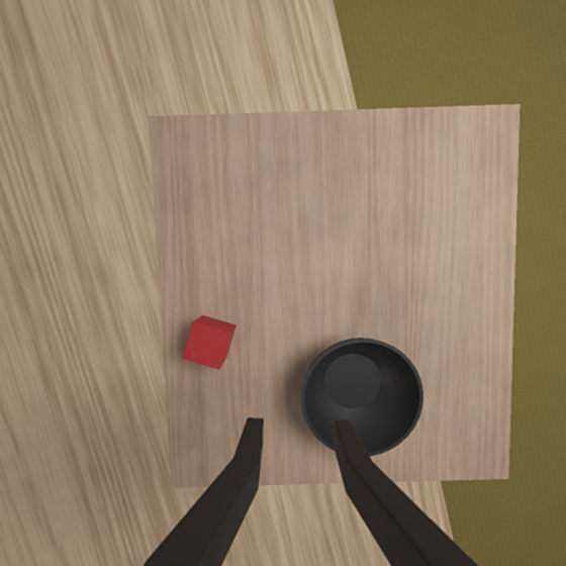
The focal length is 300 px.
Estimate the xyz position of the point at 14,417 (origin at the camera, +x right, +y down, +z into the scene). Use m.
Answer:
(-0.256, 0.129, 0.283)

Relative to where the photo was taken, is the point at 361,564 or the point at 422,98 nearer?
the point at 361,564

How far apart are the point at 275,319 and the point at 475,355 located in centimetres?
19.0

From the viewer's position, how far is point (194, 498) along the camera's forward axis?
289 mm

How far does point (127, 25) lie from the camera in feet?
0.838

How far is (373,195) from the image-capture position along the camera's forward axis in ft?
0.870

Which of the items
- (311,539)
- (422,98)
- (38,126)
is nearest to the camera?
(38,126)

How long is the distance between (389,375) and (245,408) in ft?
0.452

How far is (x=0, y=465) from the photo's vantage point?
0.940 feet

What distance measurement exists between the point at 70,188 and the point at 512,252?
0.404 metres

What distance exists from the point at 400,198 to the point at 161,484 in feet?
1.156

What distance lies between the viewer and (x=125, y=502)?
0.289 meters

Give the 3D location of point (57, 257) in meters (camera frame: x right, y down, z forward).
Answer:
(-0.207, -0.024, 0.271)

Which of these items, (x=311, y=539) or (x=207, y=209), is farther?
(x=311, y=539)

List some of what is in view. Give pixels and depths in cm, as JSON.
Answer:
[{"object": "block", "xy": [208, 342], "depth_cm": 24.3}, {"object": "bowl", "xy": [363, 393], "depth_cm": 27.5}]

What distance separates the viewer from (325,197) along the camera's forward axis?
0.871 feet

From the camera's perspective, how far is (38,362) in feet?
0.914

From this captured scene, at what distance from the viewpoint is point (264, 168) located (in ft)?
0.865
